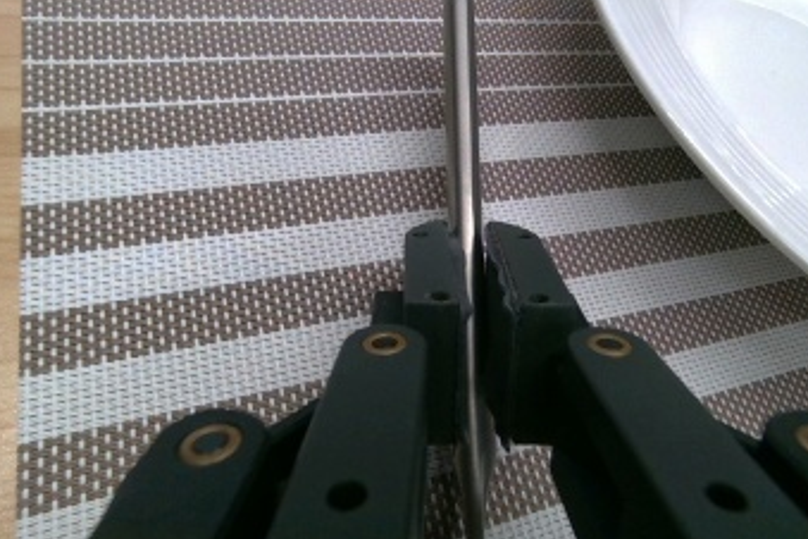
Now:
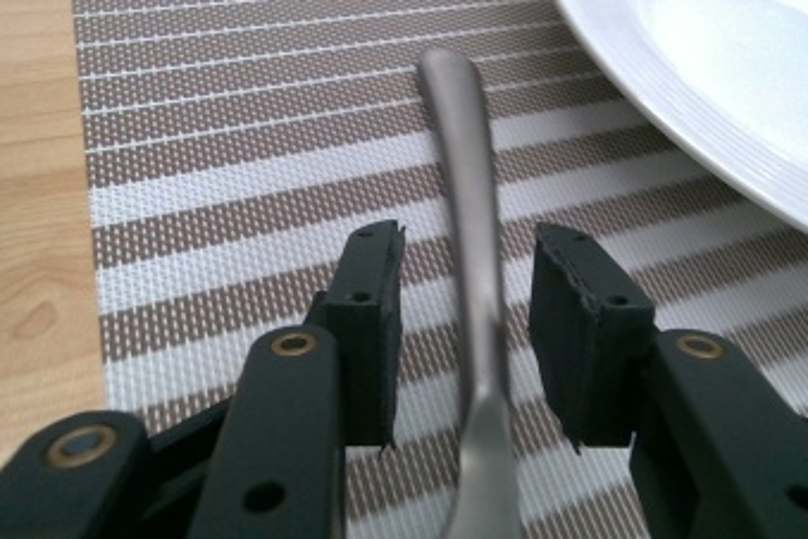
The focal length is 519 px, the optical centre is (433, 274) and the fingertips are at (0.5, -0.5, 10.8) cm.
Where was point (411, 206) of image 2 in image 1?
[403, 215]
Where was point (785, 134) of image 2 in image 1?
out of view
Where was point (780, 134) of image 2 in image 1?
[804, 175]
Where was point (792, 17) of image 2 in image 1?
out of view
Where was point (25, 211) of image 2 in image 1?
out of view
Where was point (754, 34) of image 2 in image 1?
[788, 64]
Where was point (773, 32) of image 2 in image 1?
[807, 67]
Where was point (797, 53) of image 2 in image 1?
out of view
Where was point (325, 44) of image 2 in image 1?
[323, 13]
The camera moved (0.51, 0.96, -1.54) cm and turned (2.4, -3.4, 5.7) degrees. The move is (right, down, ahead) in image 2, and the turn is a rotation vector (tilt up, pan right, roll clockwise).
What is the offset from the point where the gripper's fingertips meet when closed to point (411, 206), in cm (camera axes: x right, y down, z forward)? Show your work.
Match in image 1: (403, 215)
Lens distortion: small
With the camera's turn undone = (403, 215) rotated by (-2.4, 3.4, -5.7) degrees = (429, 239)
Disparity in y = 239 - 206 = 33 px
Pixels from centre = 239 - 274 = -35 px
Depth = (focal length * move down - pixels from centre * move ahead) / disparity = (519 * 0.96 - (-35) * (-1.54)) / 33 = (498.24 - 53.9) / 33 = 444.34 / 33 = 13.5 cm
Right of the camera = (x - centre x) * depth / focal length = (411 - 433) * 13.5 / 519 = -0.6 cm
Down from the camera = (y - centre y) * depth / focal length = (206 - 274) * 13.5 / 519 = -1.8 cm
From the fingertips = (right, down, depth) - fingertips = (-0.6, -1.8, 13.5) - (0.5, -0.5, 10.8) = (-1.1, -1.3, 2.7) cm
Between the fingers? no
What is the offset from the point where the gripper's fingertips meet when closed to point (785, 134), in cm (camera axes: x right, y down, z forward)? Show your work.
Match in image 1: out of view, so can't triangulate
Depth ≈ 16.0 cm
Right of the camera ≈ 11.0 cm
Down from the camera ≈ -4.4 cm
From the fingertips = (right, down, depth) - fingertips = (11.0, -4.4, 16.0) - (0.5, -0.5, 10.8) = (10.5, -3.9, 5.2) cm
Between the fingers? no
